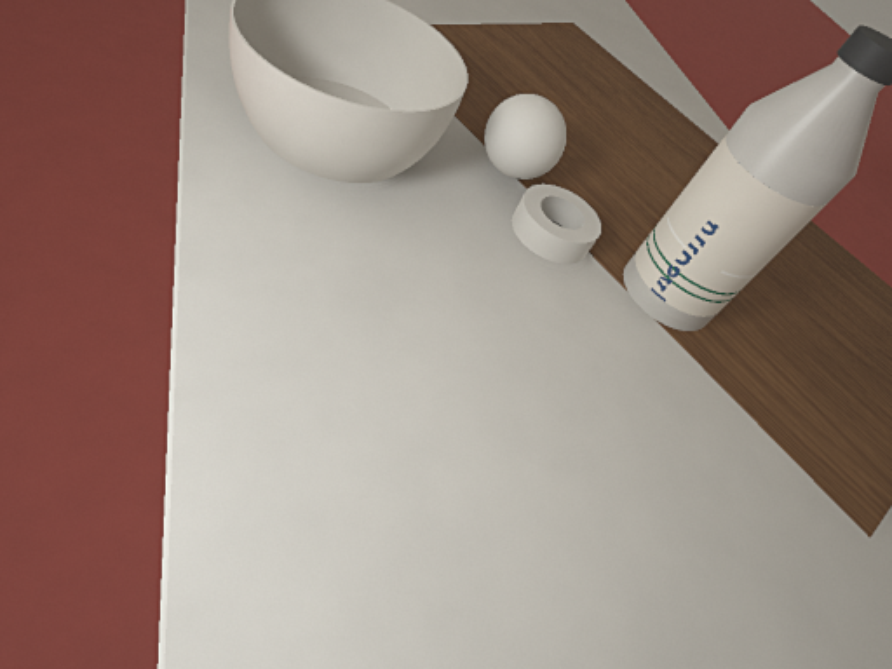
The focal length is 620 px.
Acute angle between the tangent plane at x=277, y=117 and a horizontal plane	79°
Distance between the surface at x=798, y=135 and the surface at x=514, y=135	16.7 centimeters
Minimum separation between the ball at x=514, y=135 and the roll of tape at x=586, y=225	1.1 centimeters
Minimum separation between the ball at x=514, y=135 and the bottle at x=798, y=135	8.1 centimeters
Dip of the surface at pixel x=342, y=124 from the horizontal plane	86°
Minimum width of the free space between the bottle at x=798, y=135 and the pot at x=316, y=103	14.5 centimeters
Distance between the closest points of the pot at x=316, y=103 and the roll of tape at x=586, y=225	6.5 centimeters
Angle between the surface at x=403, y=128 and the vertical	3°
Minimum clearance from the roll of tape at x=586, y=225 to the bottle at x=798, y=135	2.8 centimeters
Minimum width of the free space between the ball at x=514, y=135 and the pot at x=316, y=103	3.1 centimeters
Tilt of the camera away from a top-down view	44°
